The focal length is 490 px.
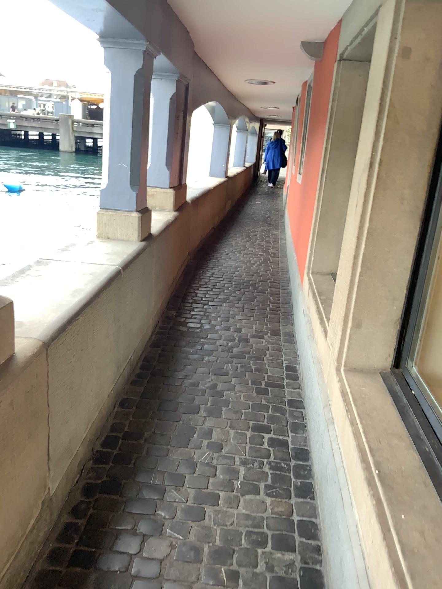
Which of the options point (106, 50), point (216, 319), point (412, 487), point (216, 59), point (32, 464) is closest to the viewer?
point (412, 487)

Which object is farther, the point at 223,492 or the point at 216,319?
the point at 216,319

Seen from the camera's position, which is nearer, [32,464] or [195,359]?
[32,464]

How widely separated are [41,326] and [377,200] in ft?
4.08

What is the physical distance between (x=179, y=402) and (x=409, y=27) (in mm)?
1958

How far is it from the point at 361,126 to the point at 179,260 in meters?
2.84

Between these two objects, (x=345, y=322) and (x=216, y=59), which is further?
(x=216, y=59)

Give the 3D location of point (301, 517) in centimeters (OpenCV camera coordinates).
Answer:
(31, 87, 187)

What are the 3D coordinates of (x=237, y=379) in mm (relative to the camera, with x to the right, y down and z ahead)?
(100, 540, 2895)

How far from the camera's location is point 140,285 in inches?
115

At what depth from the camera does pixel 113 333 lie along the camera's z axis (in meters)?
2.39

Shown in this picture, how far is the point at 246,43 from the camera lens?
13.3 ft

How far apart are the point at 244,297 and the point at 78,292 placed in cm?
249

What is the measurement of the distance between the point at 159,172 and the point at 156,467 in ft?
8.94

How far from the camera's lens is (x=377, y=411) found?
5.40ft

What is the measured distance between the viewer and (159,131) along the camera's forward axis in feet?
13.4

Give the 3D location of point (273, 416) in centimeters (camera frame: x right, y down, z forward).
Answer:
(28, 66, 253)

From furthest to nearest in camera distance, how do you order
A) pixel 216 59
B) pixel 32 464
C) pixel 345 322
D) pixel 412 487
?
pixel 216 59 → pixel 345 322 → pixel 32 464 → pixel 412 487

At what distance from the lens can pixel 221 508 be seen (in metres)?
1.88

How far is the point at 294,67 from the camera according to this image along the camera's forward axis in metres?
4.56

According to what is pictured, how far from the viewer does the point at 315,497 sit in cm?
193

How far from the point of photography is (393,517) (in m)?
1.20

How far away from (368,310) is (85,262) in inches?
54.1
